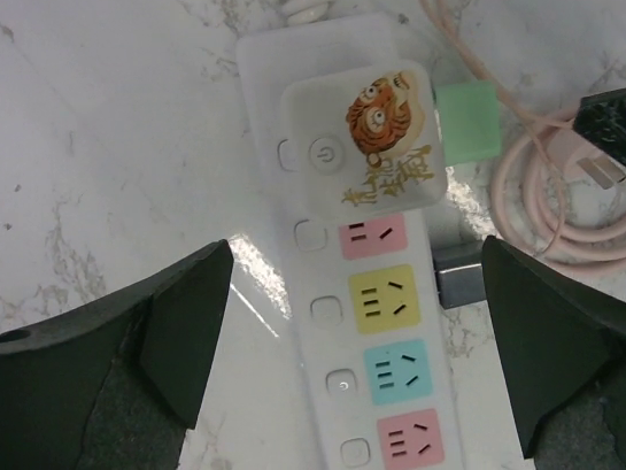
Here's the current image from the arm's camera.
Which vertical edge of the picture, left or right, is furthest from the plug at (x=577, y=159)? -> left
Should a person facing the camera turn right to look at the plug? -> no
